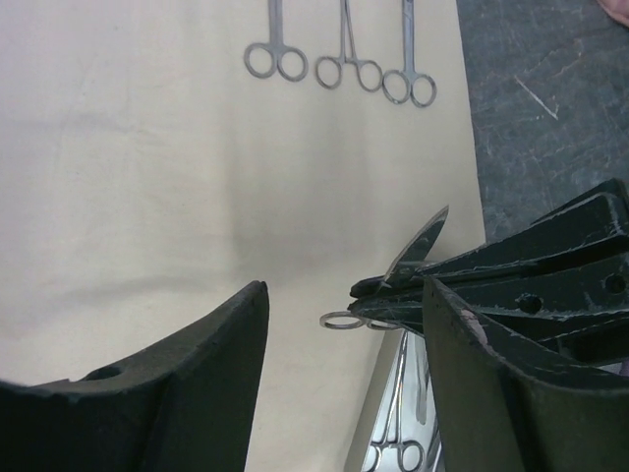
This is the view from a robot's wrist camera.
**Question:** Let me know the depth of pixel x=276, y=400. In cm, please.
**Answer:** The depth is 34 centimeters.

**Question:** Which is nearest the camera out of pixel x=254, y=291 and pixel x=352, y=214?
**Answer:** The nearer one is pixel x=254, y=291.

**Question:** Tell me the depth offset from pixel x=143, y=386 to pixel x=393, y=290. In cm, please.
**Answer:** It's 13 centimeters farther away.

